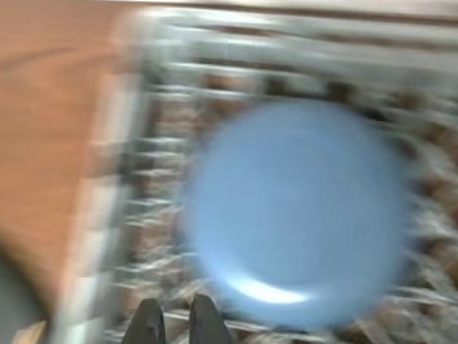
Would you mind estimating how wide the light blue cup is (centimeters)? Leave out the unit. 16.8
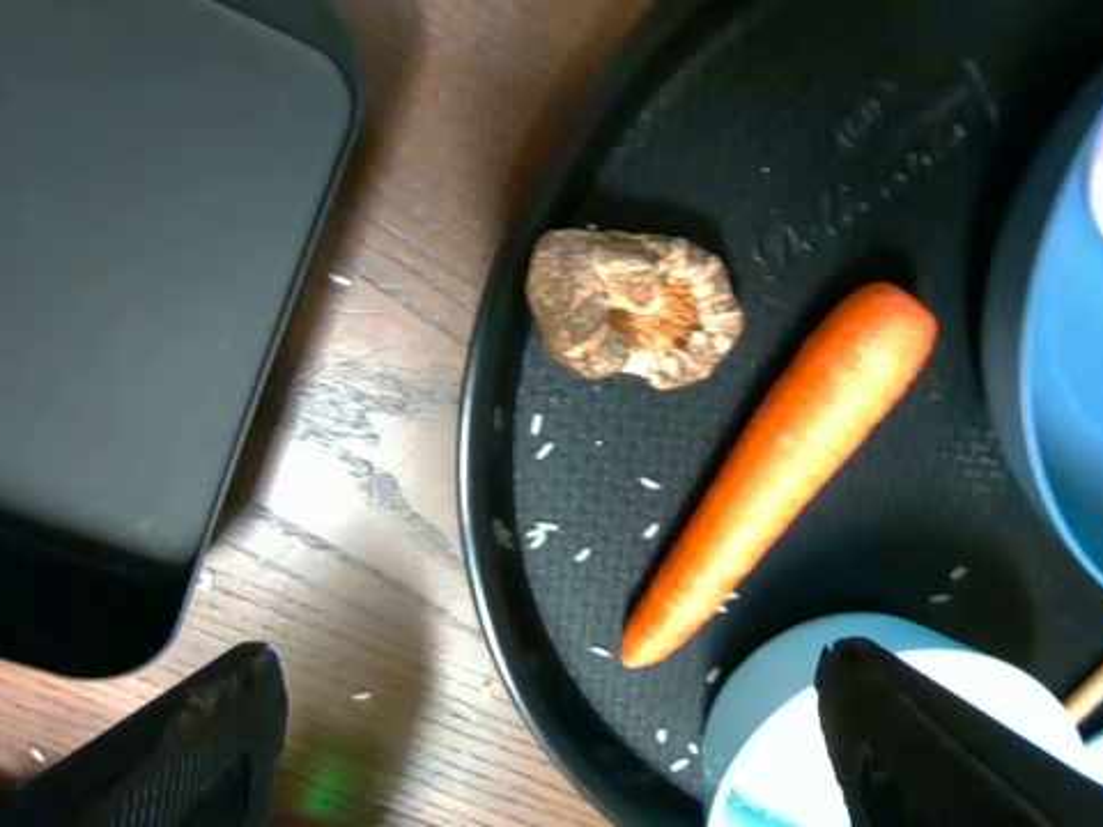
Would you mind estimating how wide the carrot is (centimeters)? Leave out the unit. 2.6
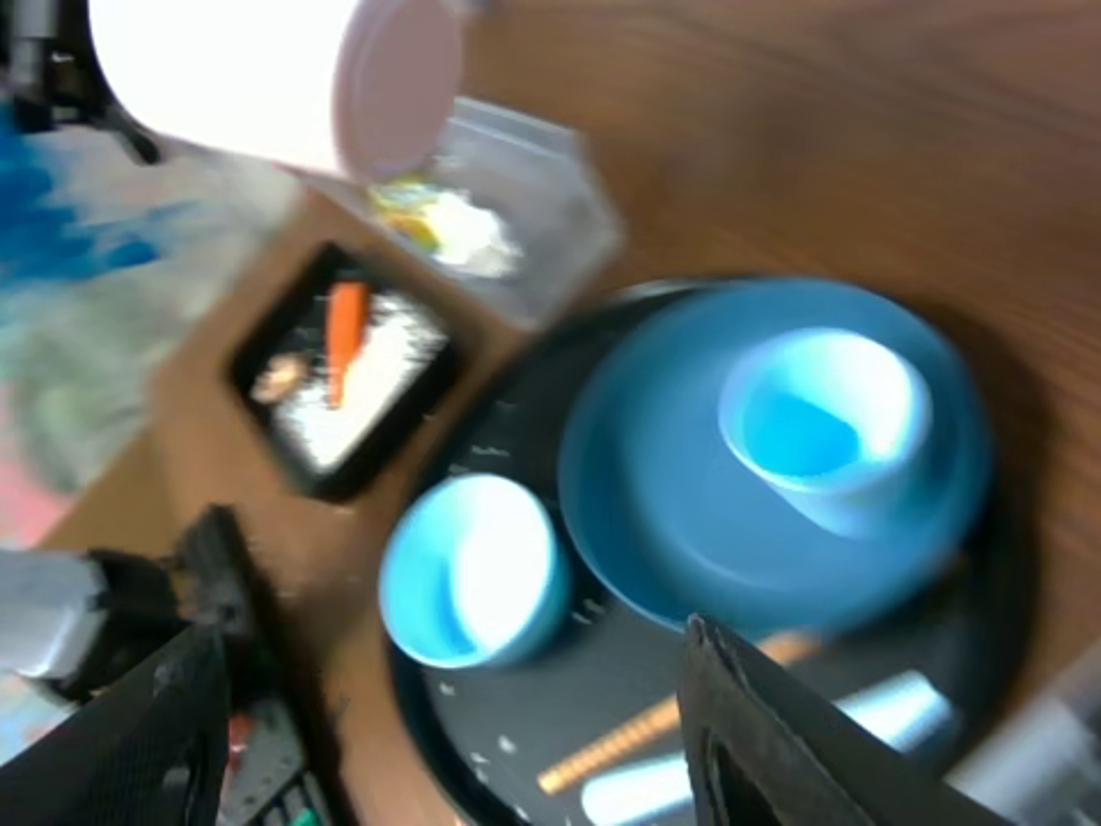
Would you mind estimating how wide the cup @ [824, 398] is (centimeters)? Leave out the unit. 9.1
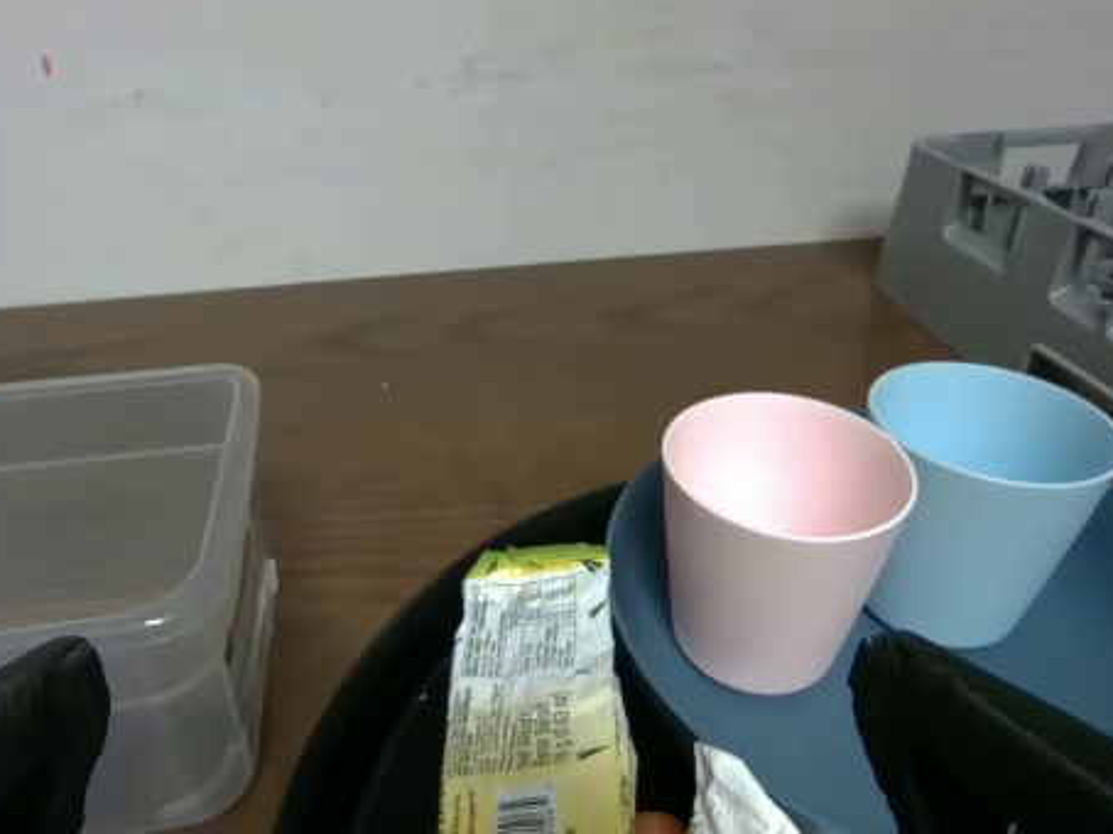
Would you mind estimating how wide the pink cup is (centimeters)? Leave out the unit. 6.6
